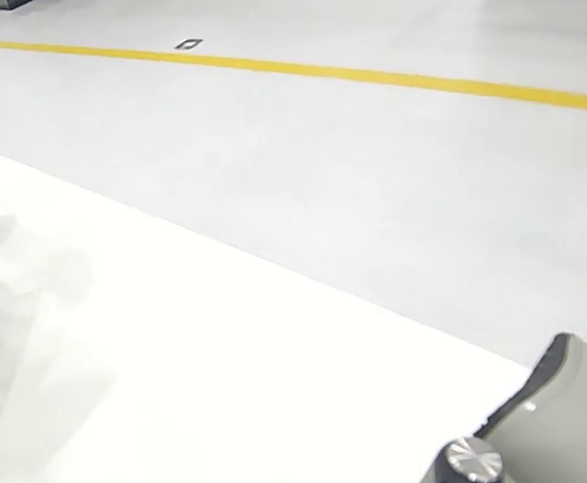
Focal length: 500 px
The range from the camera to the desk at [214, 409] is 0.31 m.
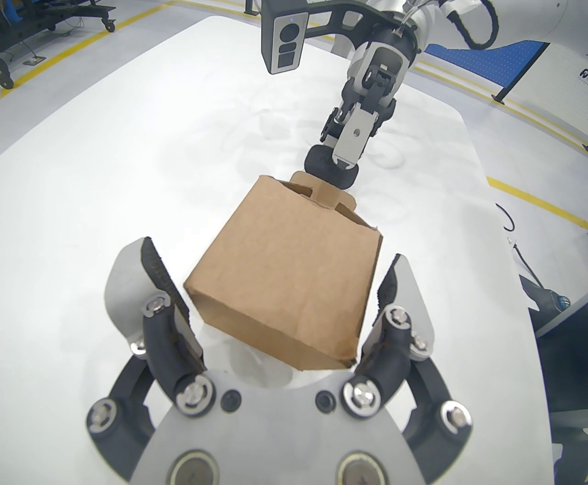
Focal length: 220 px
The range from the camera to point [356, 124] is 0.19 m.
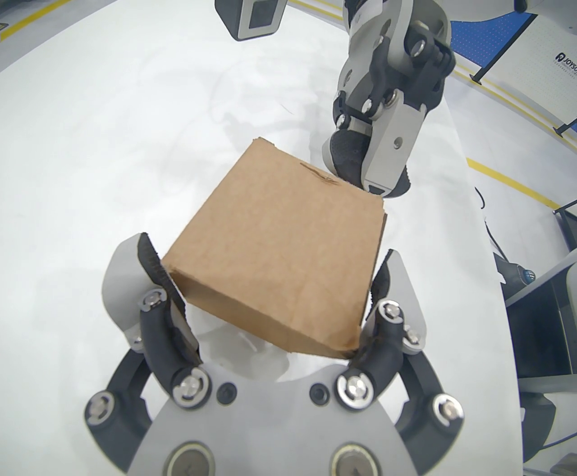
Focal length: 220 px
The range from the camera to point [355, 184] is 0.13 m.
